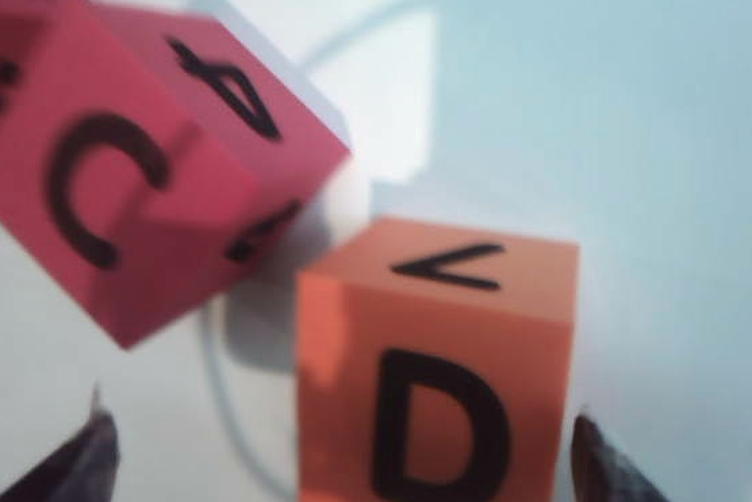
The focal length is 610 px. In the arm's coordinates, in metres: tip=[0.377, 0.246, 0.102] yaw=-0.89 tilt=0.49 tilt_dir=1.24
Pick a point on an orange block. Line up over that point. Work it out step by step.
Orange block: at (436, 328)
Where the gripper would land: (375, 384)
Error right in the picture: about 0.011 m
Error up in the picture: about 0.012 m
Picture right, in the arm's axes = (cos(yaw), sin(yaw)) = (cos(-0.89), sin(-0.89)) = (0.629, -0.777)
Picture up, in the arm's axes = (-sin(yaw), cos(yaw)) = (0.777, 0.629)
Move = error right * picture right + error up * picture up = 0.011 * (0.629, -0.777) + 0.012 * (0.777, 0.629) = (0.016, -0.001) m
Goal = tip + move = (0.377, 0.246) + (0.016, -0.001) = (0.393, 0.245) m
Length of the move = sqrt(0.016^2 + (-0.001)^2) = 0.016 m
Already lined up (within 0.02 m)? 0.016 < 0.02, so yes
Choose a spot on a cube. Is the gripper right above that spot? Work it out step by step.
Cube: at (156, 158)
Where the gripper would land: (375, 384)
Error right in the picture: about -0.045 m
Error up in the picture: about 0.039 m
Picture right, in the arm's axes = (cos(yaw), sin(yaw)) = (cos(-0.89), sin(-0.89)) = (0.629, -0.777)
Picture up, in the arm's axes = (-sin(yaw), cos(yaw)) = (0.777, 0.629)
Move = error right * picture right + error up * picture up = -0.045 * (0.629, -0.777) + 0.039 * (0.777, 0.629) = (0.002, 0.059) m
Goal = tip + move = (0.377, 0.246) + (0.002, 0.059) = (0.379, 0.305) m
Length of the move = sqrt(0.002^2 + 0.059^2) = 0.059 m
Lined up (within 0.02 m)? 0.059 >= 0.02, so no
